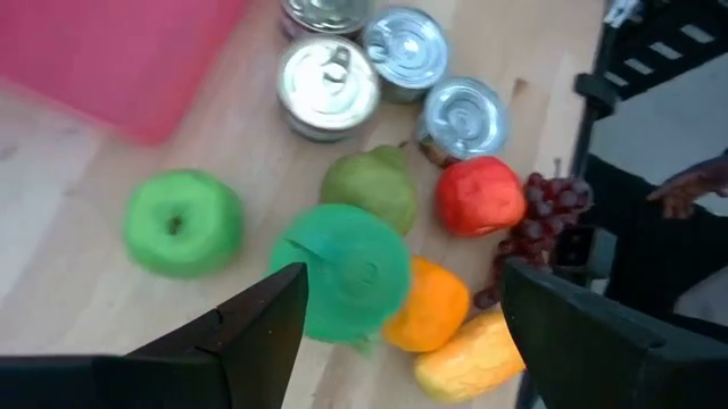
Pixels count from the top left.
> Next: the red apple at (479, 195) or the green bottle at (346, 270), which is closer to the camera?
green bottle
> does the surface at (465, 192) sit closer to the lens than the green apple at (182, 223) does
no
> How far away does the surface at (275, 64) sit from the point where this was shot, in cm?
33.7
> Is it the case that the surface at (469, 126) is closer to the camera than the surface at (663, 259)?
yes
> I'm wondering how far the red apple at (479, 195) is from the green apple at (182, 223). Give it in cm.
21.5
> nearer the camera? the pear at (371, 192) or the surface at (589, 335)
surface at (589, 335)
